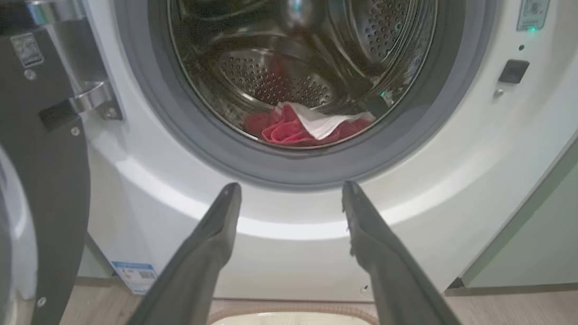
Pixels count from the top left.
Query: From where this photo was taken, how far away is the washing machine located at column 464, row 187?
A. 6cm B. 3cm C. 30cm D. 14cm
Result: C. 30cm
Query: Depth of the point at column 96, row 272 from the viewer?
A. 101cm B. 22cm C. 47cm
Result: C. 47cm
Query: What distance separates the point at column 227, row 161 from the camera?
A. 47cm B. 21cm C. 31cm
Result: C. 31cm
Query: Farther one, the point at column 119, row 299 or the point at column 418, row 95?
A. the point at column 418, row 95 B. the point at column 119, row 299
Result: B. the point at column 119, row 299
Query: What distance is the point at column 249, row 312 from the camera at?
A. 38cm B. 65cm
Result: A. 38cm
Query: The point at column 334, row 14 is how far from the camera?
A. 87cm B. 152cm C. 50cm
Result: C. 50cm
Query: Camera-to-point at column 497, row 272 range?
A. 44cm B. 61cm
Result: A. 44cm
